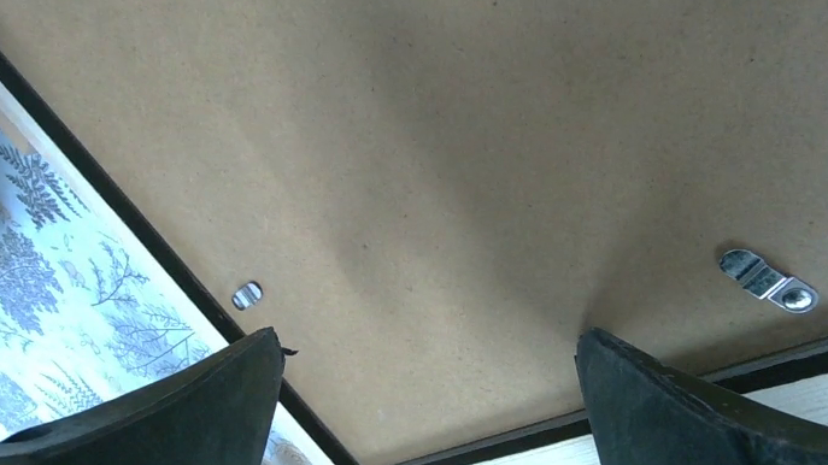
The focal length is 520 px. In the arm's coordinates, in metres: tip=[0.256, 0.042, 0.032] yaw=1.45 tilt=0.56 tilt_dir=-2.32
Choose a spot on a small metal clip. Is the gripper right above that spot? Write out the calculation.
Small metal clip: at (776, 287)
Where the gripper would land: (459, 300)
Offset right in the image ≈ 0.080 m
Offset up in the image ≈ 0.029 m
Image right, in the arm's axes = (cos(yaw), sin(yaw)) = (cos(1.45), sin(1.45)) = (0.121, 0.993)
Image up, in the arm's axes = (-sin(yaw), cos(yaw)) = (-0.993, 0.121)
Move = offset right × image right + offset up × image up = 0.080 × (0.121, 0.993) + 0.029 × (-0.993, 0.121) = (-0.019, 0.083) m
Target = tip + move = (0.256, 0.042) + (-0.019, 0.083) = (0.237, 0.125) m
Distance to move = √((-0.019)² + 0.083²) = 0.085 m
Lined up (within 0.02 m)? 0.085 ≥ 0.02, so no
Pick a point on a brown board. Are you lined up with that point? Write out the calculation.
Brown board: at (477, 159)
Where the gripper would land: (459, 300)
Offset right in the image ≈ 0.004 m
Offset up in the image ≈ 0.048 m
Image right, in the arm's axes = (cos(yaw), sin(yaw)) = (cos(1.45), sin(1.45)) = (0.121, 0.993)
Image up, in the arm's axes = (-sin(yaw), cos(yaw)) = (-0.993, 0.121)
Move = offset right × image right + offset up × image up = 0.004 × (0.121, 0.993) + 0.048 × (-0.993, 0.121) = (-0.047, 0.010) m
Target = tip + move = (0.256, 0.042) + (-0.047, 0.010) = (0.209, 0.052) m
Distance to move = √((-0.047)² + 0.010²) = 0.048 m
Lined up (within 0.02 m)? 0.048 ≥ 0.02, so no
